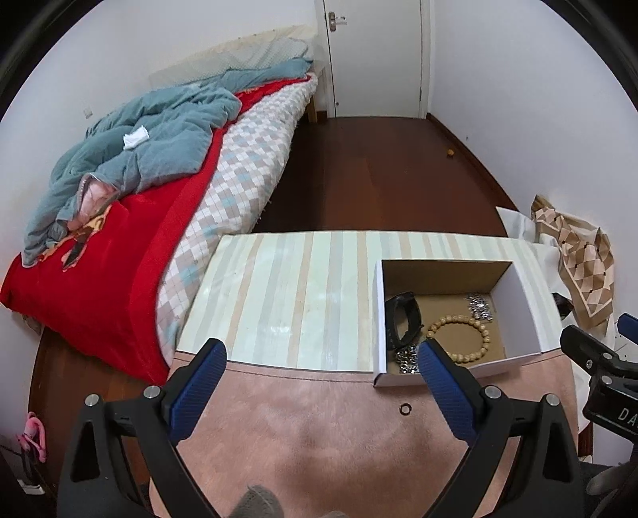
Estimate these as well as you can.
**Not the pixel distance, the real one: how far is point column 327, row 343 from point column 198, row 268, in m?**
Point column 327, row 343 and point column 198, row 268 sit about 0.223 m from each other.

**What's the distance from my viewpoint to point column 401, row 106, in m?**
The camera sees point column 401, row 106 at a depth of 1.793 m.

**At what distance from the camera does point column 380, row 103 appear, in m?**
The camera depth at point column 380, row 103 is 1.792 m.

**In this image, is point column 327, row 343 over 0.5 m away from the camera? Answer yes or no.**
no

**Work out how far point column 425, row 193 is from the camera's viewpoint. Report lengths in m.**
Point column 425, row 193 lies at roughly 1.133 m from the camera.

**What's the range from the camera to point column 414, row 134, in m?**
Point column 414, row 134 lies at roughly 1.601 m from the camera.

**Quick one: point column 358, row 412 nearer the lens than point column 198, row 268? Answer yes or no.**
yes

